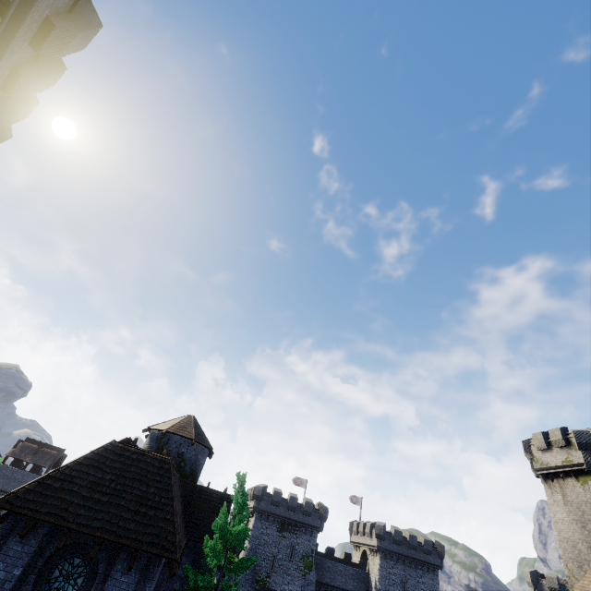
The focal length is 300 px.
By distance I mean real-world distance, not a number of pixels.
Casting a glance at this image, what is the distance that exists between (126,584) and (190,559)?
40.7 feet

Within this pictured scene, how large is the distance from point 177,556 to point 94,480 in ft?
15.8

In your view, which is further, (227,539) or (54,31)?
(227,539)

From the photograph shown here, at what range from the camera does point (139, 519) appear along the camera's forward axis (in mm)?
11984

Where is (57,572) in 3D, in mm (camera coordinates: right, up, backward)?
(-8764, -10193, -10891)

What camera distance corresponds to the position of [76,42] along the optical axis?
930 centimetres

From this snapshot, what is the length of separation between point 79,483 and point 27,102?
51.4ft

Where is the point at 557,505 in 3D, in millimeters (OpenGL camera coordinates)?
(27672, -22206, -31234)

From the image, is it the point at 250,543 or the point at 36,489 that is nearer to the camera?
the point at 36,489

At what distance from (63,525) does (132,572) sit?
3108 millimetres

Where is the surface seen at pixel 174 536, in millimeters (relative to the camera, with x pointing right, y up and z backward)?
(-4852, -9686, -11898)

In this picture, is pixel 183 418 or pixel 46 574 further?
pixel 183 418

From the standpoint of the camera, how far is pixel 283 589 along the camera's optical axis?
3962cm

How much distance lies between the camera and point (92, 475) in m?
12.9

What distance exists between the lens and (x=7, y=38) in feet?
26.2

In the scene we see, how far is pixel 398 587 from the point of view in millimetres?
42906

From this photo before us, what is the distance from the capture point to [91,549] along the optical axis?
1132 cm

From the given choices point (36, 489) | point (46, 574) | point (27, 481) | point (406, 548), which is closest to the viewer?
point (46, 574)

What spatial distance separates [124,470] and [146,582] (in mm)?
4298

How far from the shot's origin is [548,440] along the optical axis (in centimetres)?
3372

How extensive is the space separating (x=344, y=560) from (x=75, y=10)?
66.7 meters

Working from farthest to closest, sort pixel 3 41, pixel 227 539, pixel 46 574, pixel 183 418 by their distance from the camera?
1. pixel 183 418
2. pixel 227 539
3. pixel 46 574
4. pixel 3 41

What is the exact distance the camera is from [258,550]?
41219 millimetres
